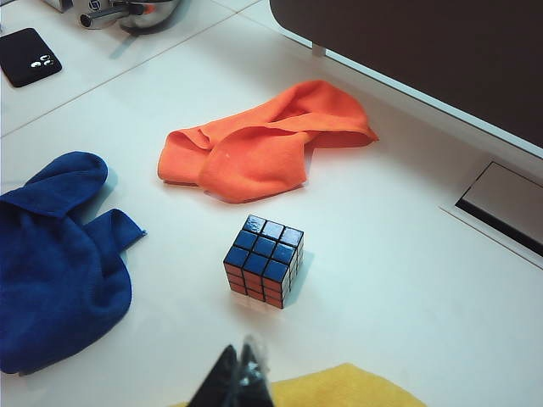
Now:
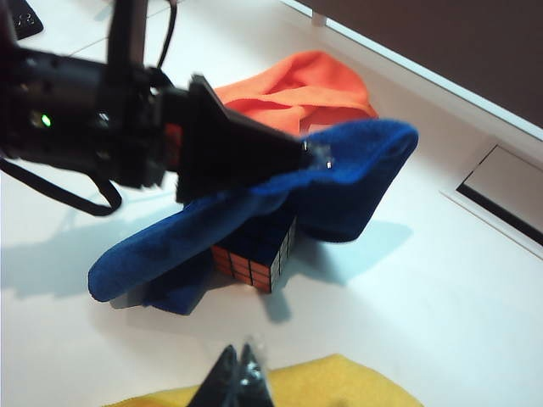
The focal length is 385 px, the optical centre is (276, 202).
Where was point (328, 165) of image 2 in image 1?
moved
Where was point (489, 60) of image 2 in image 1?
[480, 83]
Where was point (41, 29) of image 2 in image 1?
[60, 68]
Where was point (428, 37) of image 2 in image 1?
[422, 64]
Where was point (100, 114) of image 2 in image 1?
moved
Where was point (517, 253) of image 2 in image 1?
[517, 264]
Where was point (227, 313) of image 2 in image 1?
[242, 328]
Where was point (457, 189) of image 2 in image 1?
[456, 204]
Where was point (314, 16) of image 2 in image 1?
[314, 47]
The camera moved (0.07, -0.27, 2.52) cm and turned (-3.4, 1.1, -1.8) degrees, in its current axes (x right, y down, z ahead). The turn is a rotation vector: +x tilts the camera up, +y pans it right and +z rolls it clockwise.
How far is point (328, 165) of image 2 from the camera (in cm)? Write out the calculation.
Same point in image 1: it moved, so can't triangulate
Estimated depth ≈ 22.3 cm
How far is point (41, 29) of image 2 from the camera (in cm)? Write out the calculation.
Same point in image 1: (60, 68)
Lens distortion: small
With the camera's turn undone = (60, 68) rotated by (3.4, -1.1, 1.8) degrees = (50, 33)
Shift in x = 50 - 41 = 9 px, too small to triangulate
Estimated depth ≈ 59.2 cm
